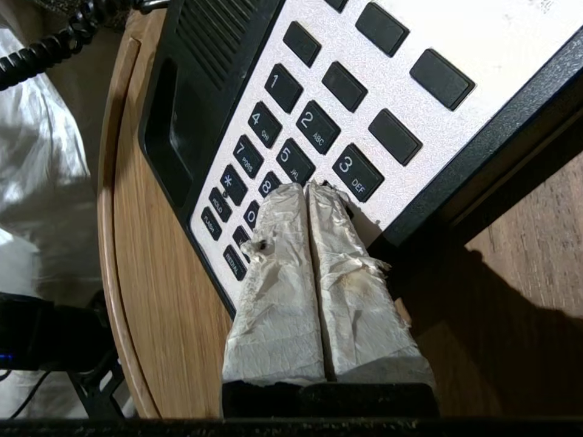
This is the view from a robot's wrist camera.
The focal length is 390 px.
Of the keys at [317, 128] and point [388, 81], which one is farther from the camera? Format: JSON -> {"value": "keys at [317, 128]"}
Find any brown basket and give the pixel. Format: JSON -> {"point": null}
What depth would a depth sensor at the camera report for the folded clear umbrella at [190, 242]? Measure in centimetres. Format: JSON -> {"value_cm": null}
Going by depth from the camera, is point [566, 29] the nearer one relative to point [368, 193]? Format: JSON -> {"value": true}
Estimate the real-world distance between point [116, 397] and point [563, 46]. Measure in centimetres. Format: JSON -> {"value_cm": 56.4}
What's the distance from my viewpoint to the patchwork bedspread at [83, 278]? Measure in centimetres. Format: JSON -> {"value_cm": null}
